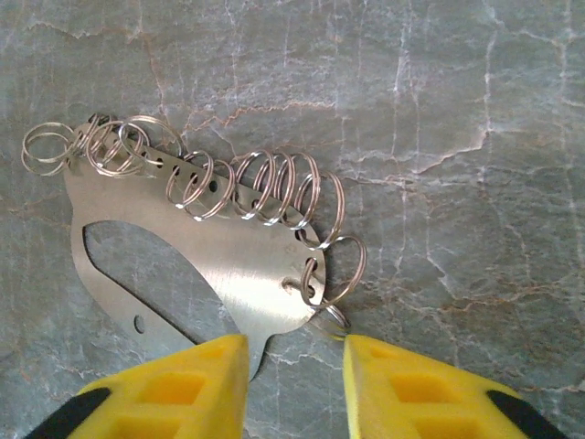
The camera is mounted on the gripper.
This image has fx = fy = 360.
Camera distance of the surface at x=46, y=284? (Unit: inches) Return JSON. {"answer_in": 7.7}
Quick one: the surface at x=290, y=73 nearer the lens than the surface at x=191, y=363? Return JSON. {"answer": false}
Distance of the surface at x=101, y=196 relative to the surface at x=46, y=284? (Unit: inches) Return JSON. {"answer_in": 2.9}
